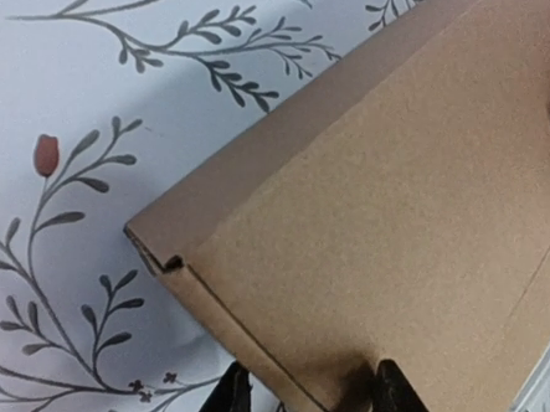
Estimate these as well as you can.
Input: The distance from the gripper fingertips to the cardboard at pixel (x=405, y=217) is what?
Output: 46 mm
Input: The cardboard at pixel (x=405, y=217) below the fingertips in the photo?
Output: no
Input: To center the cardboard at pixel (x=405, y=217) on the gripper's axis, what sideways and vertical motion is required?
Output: right 22 mm and up 33 mm
